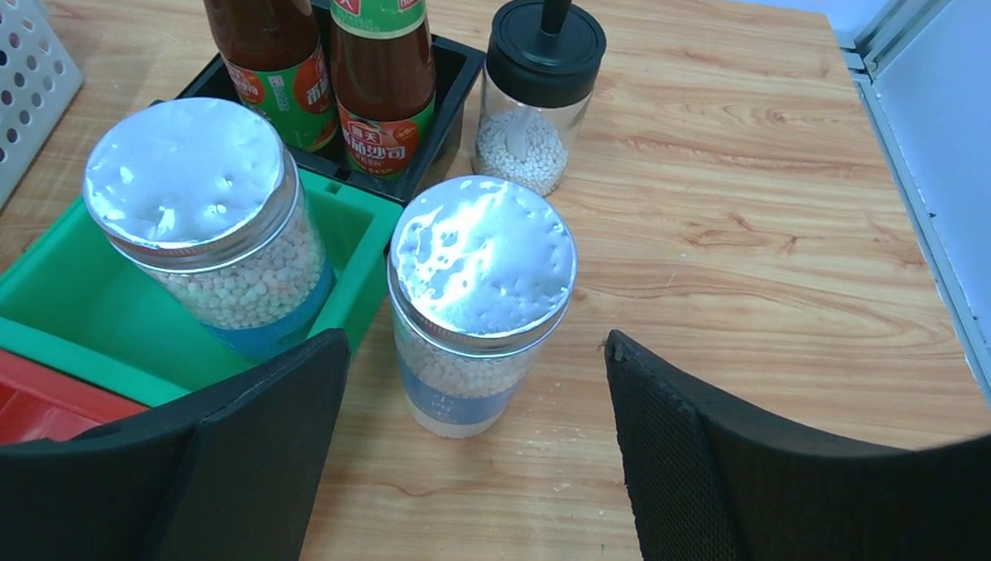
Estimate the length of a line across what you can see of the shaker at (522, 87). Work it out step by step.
Real span ≈ 6.0 cm
Edge pixels: (482, 75), (586, 107)
Apparent span = √((586 − 482)² + (107 − 75)²) = 109 px
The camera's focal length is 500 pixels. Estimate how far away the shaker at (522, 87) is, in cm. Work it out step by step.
Distance from the camera = focal length × real span / apparent span = 500 × 6.0 / 109 = 27.5 cm
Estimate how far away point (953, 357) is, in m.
0.327
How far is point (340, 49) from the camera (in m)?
0.228
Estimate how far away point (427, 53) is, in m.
0.240
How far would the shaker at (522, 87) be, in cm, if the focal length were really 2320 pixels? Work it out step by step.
Distance from the camera = focal length × real span / apparent span = 2320 × 6.0 / 109 = 127.7 cm
